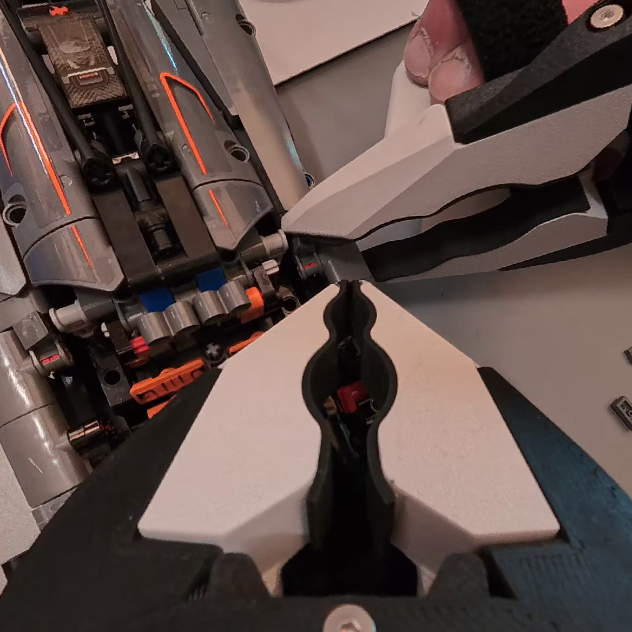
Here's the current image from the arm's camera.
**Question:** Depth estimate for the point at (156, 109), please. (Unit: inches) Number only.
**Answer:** 5.4

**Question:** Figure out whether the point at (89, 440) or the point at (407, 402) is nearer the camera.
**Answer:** point at (407, 402)

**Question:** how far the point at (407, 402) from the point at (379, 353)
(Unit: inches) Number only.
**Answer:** 0.7

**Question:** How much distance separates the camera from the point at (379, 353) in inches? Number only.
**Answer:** 3.9

